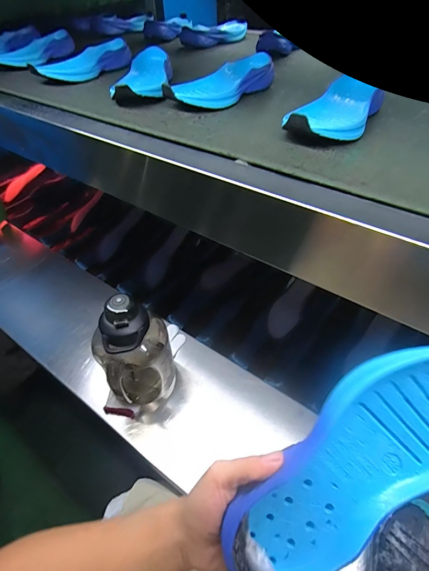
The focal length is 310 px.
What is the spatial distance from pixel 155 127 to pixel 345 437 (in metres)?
0.46

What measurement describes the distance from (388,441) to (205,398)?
406 millimetres

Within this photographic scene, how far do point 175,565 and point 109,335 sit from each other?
0.961ft

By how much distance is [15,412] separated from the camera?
1.13m

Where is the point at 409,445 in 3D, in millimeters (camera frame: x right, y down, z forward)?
(139, 115, 225)

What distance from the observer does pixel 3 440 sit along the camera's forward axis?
3.518ft

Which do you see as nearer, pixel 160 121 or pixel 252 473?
pixel 252 473

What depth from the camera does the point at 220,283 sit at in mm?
819

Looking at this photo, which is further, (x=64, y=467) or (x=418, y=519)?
(x=64, y=467)

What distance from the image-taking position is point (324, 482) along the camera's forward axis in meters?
0.23

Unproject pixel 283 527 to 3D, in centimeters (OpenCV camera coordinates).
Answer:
(5.0, 17.5, 22.7)

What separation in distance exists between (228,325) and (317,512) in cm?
55.7

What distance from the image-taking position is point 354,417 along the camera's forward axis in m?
0.23

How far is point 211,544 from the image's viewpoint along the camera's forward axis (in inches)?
9.15

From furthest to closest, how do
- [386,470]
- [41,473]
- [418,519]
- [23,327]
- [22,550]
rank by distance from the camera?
[41,473], [23,327], [418,519], [22,550], [386,470]

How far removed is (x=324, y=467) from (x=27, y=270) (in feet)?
2.83

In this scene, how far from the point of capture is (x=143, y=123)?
479 mm

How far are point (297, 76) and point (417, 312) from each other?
526mm

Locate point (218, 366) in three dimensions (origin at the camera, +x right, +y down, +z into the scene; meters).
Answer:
(0.007, 0.163, 0.633)

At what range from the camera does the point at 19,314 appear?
738 millimetres

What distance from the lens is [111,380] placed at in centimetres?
52.5

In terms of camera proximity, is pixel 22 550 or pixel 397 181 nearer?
pixel 22 550

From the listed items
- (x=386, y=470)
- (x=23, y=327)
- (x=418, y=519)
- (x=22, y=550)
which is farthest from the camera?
(x=23, y=327)
